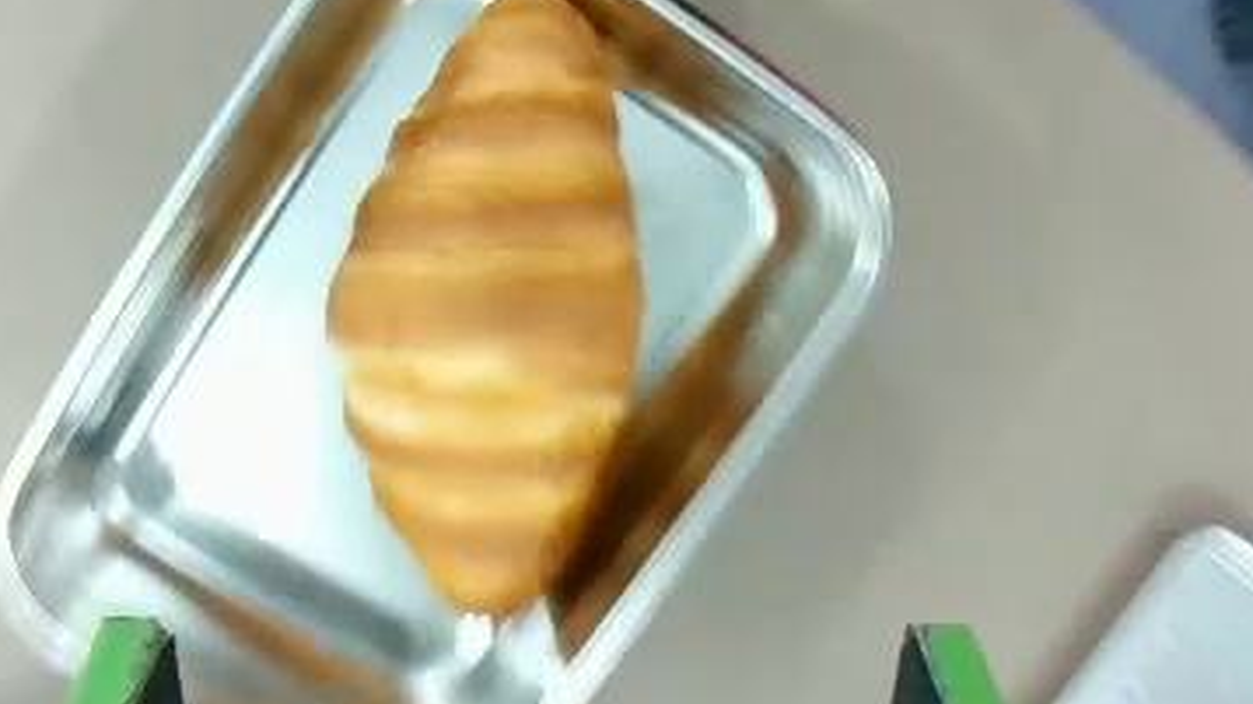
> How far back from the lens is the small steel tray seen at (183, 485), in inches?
11.9 in
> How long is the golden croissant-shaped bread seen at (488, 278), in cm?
12.1 cm
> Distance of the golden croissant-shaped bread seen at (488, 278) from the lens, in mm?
255 mm
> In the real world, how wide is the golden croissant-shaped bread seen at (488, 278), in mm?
64 mm
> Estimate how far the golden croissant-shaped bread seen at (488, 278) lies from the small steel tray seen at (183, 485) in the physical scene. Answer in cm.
10.4 cm
